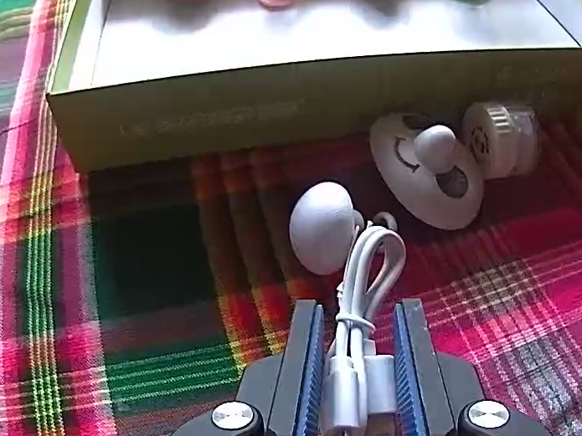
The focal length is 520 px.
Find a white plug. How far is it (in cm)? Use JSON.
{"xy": [324, 231], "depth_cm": 13.7}
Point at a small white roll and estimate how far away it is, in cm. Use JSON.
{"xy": [500, 139], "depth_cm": 16.2}
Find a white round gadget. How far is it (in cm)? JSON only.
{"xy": [424, 172], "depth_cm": 15.3}
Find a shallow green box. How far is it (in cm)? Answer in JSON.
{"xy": [324, 110], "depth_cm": 17.0}
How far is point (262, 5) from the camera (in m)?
0.238
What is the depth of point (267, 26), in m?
0.227
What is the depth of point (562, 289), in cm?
15.4
